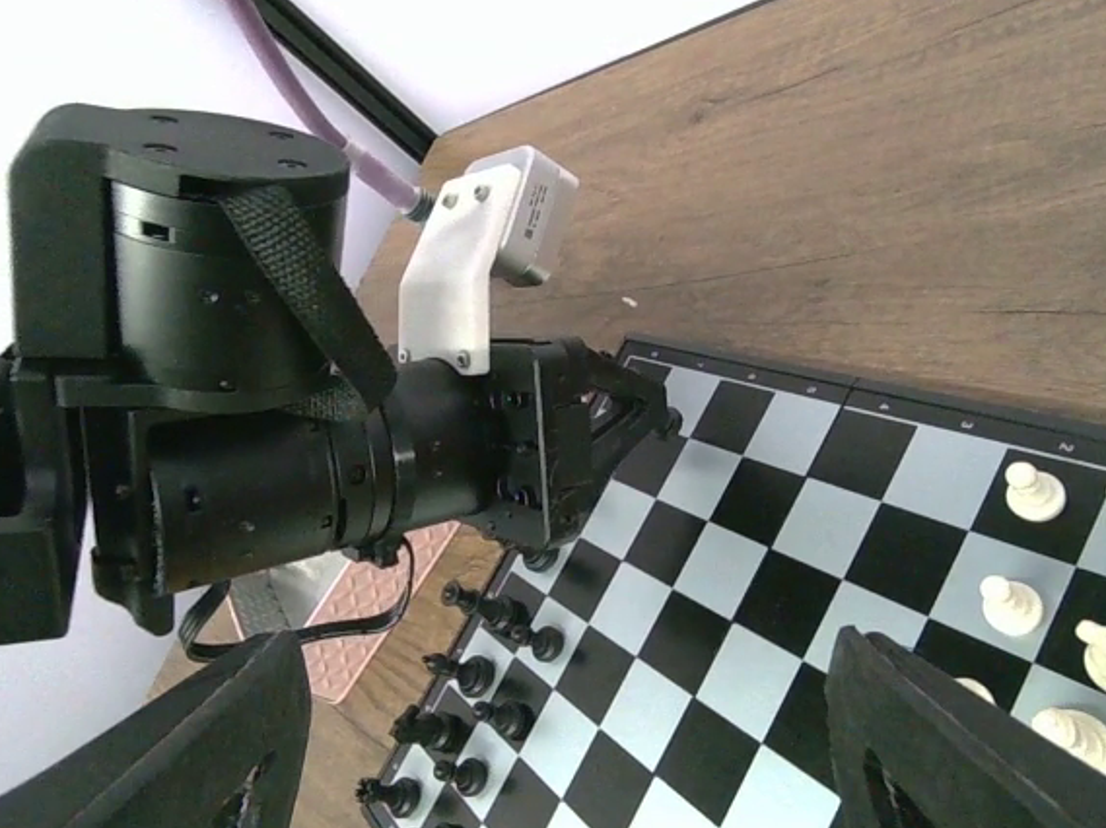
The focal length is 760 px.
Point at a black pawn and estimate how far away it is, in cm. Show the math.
Pixel: (469, 776)
Edges: (434, 777), (486, 777)
Span in pixels = 486 - 434 = 52 px
Real span ≈ 2.3 cm
Distance = focal length · real span / span in pixels = 760 · 2.3 / 52 = 33.6 cm
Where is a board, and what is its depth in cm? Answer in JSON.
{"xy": [815, 504], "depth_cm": 28.9}
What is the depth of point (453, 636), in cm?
41.4
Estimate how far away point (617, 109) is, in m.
0.576
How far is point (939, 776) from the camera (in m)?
0.068
